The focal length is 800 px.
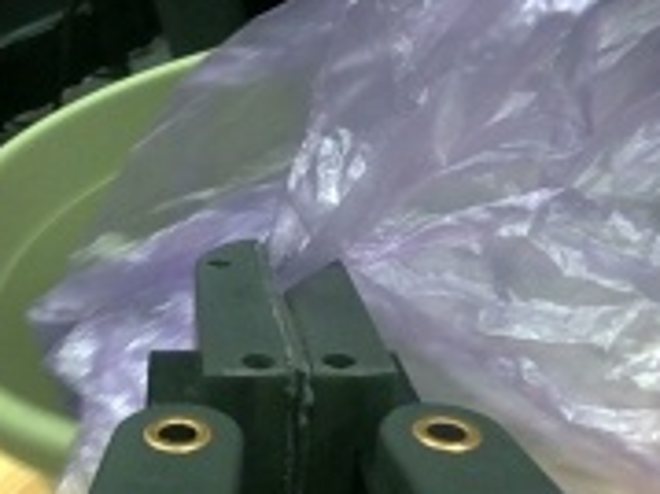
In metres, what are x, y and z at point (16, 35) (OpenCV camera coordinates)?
(-0.743, -0.505, 1.836)

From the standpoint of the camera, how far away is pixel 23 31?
184.7cm

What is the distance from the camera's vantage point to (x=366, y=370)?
8.7 cm

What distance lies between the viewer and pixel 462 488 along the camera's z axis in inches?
2.77

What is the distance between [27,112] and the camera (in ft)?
7.652

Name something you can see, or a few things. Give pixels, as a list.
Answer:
- bag [599,226]

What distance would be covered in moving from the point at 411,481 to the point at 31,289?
22.0 centimetres

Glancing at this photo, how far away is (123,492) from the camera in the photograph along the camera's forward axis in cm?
6.4

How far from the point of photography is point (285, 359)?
0.088 m

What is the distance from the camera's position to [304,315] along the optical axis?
0.097 m

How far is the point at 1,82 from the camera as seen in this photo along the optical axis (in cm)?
222.8

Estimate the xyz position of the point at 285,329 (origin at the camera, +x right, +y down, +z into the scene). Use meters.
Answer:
(-0.006, 0.010, 0.094)
